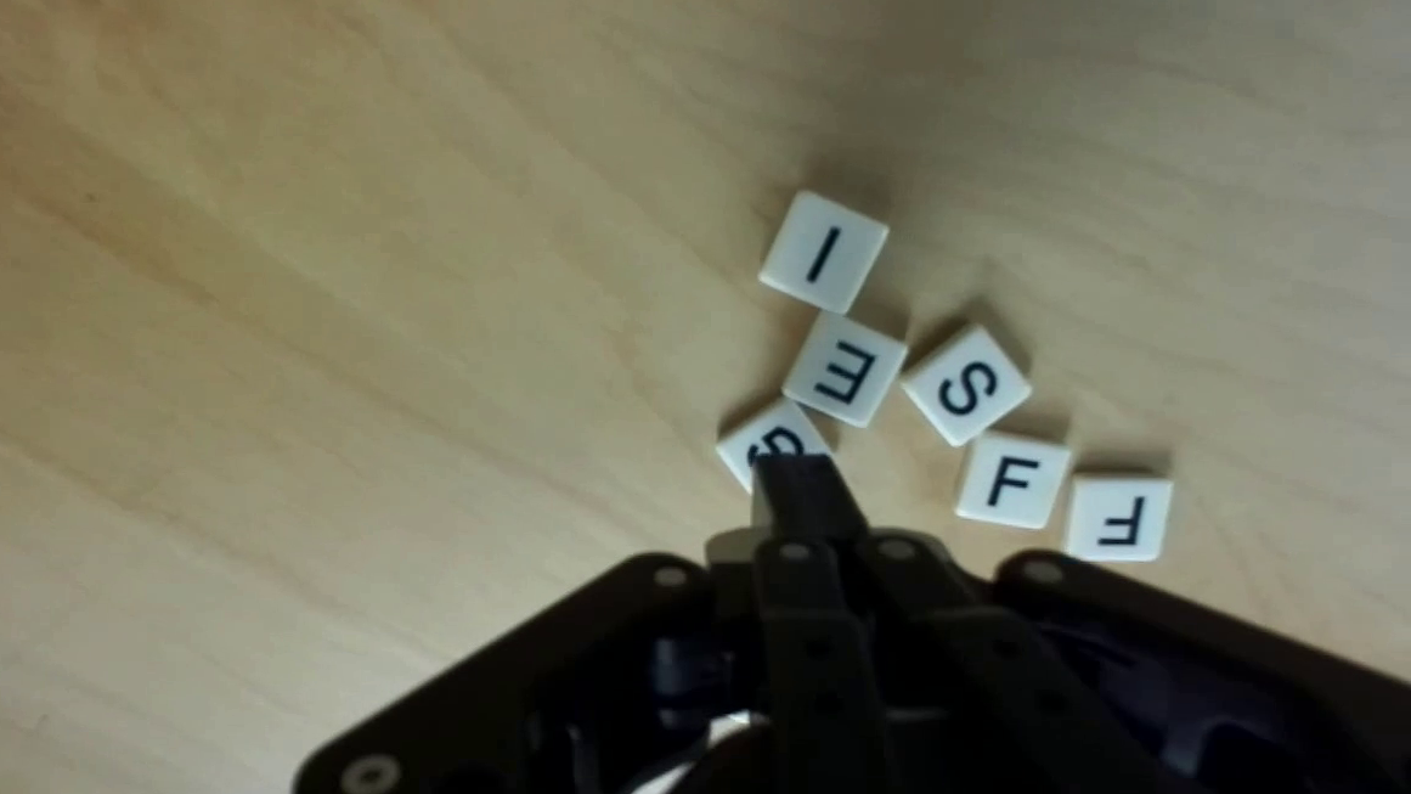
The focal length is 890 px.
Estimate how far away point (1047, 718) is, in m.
0.087
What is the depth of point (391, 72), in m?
0.162
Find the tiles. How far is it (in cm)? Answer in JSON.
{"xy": [847, 371], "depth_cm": 17.3}
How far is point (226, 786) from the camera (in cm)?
22.0
